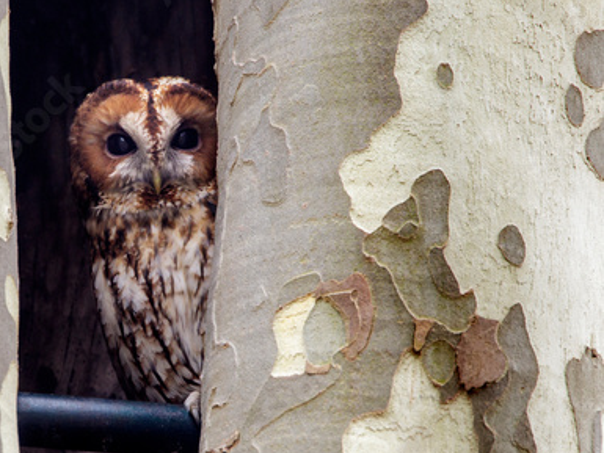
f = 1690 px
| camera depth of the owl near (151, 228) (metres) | 1.49 |
